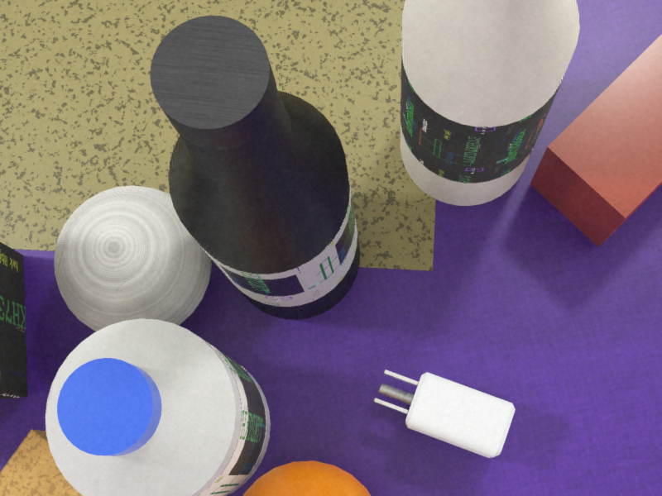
Is it the case that the bottle at pixel [155, 414] is closer to the camera than the charger at pixel [453, 412]?
Answer:
yes
Find the depth of the ball at pixel [129, 259].
Answer:
42.6 centimeters
Depth estimate for the point at [427, 385], please.
Answer:
43.9 centimeters
